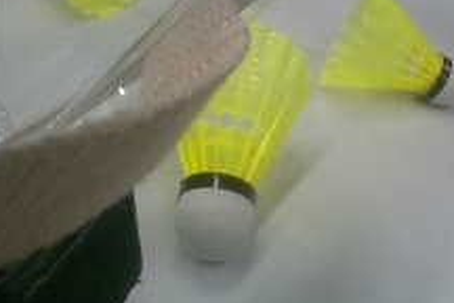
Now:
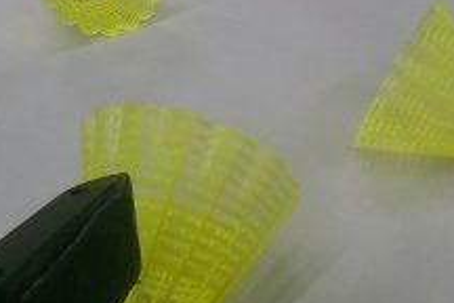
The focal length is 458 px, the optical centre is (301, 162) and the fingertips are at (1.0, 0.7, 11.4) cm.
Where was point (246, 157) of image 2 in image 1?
[288, 54]
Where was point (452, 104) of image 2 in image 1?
[386, 53]
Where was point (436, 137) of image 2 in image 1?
[377, 76]
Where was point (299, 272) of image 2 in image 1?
[306, 156]
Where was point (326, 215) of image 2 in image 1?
[314, 126]
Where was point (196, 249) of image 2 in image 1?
[267, 107]
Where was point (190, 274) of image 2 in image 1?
[263, 123]
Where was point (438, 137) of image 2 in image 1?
[379, 75]
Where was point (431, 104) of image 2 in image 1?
[371, 54]
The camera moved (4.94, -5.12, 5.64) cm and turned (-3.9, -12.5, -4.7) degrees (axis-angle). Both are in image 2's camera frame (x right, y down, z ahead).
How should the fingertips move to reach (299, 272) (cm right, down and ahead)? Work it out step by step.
In image 1: (306, 156)
Lens distortion: small
With the camera's turn undone = (306, 156) rotated by (3.9, 12.5, 4.7) degrees = (410, 129)
Parallax in y = 129 − 272 = -143 px
Pixels from centre = 129 − 162 = -33 px
Depth = (focal length × move down − pixels from centre × move ahead) / parallax = (458 × (-5.12) − (-33) × 5.64) / (-143) = (-2344.96 − (-186.12)) / (-143) = -2158.84 / (-143) = 15.1 cm
Right of the camera = (x − centre x) × depth / focal length = (299 − 301) × 15.1 / 458 = -0.1 cm
Down from the camera = (y − centre y) × depth / focal length = (272 − 162) × 15.1 / 458 = 3.6 cm
From the fingertips = (right, down, depth) − fingertips = (-0.1, 3.6, 15.1) − (1.0, 0.7, 11.4) = (-1.1, 2.9, 3.7) cm
Would closing now pinch that exact spot? no
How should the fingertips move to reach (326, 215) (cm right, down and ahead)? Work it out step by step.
In image 1: (314, 126)
Lens distortion: small
With the camera's turn undone = (314, 126) rotated by (3.9, 12.5, 4.7) degrees = (421, 98)
Parallax in y = 98 − 215 = -117 px
Pixels from centre = 98 − 162 = -64 px
Depth = (focal length × move down − pixels from centre × move ahead) / parallax = (458 × (-5.12) − (-64) × 5.64) / (-117) = (-2344.96 − (-360.96)) / (-117) = -1984 / (-117) = 17.0 cm
Right of the camera = (x − centre x) × depth / focal length = (326 − 301) × 17.0 / 458 = 0.9 cm
Down from the camera = (y − centre y) × depth / focal length = (215 − 162) × 17.0 / 458 = 2.0 cm
From the fingertips = (right, down, depth) − fingertips = (0.9, 2.0, 17.0) − (1.0, 0.7, 11.4) = (-0.1, 1.3, 5.6) cm
Would closing now pinch that exact spot? no
